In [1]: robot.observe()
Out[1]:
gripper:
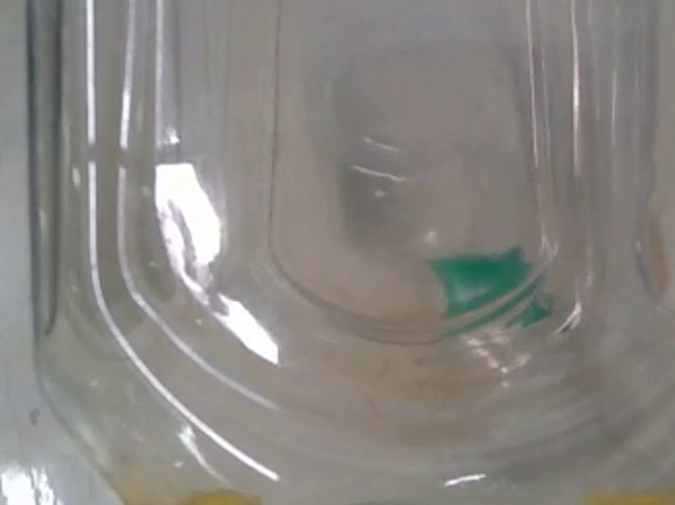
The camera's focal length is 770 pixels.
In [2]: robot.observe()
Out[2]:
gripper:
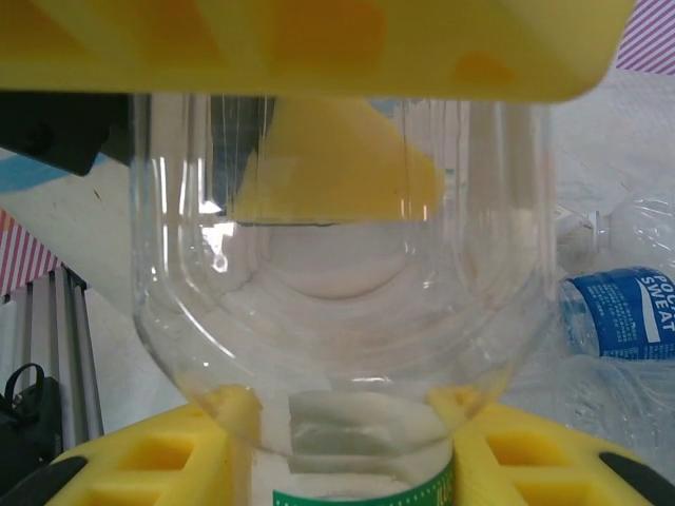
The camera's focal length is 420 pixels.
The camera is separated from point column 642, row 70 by fifty-one centimetres.
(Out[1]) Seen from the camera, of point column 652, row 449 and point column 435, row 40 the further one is point column 435, row 40.
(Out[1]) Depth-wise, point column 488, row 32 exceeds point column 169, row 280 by four centimetres.
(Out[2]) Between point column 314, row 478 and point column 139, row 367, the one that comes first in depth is point column 314, row 478.
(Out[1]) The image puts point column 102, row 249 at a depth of twenty-five centimetres.
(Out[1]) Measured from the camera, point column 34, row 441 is twenty-three centimetres away.
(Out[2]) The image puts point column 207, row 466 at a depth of six centimetres.
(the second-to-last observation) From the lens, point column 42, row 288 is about twenty-five centimetres away.
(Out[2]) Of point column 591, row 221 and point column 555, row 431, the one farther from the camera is point column 591, row 221.
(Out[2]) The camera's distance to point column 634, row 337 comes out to twenty-two centimetres.
